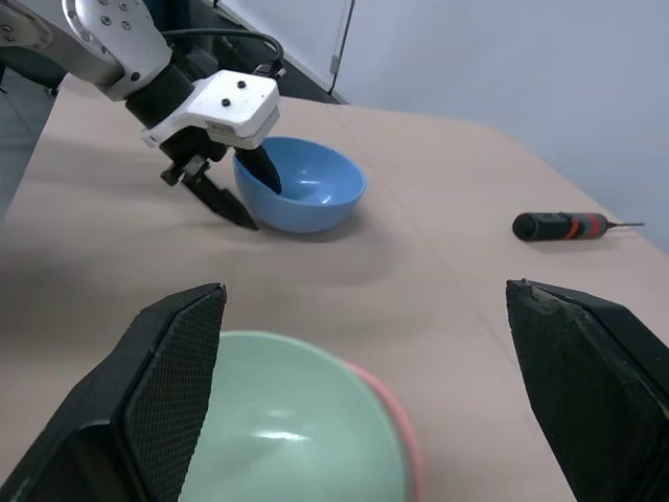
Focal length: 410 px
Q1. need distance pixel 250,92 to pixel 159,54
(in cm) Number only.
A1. 7.0

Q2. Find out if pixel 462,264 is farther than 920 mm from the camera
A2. No.

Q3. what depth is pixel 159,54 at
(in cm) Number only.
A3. 28.2

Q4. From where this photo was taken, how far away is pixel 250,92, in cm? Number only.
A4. 27.9

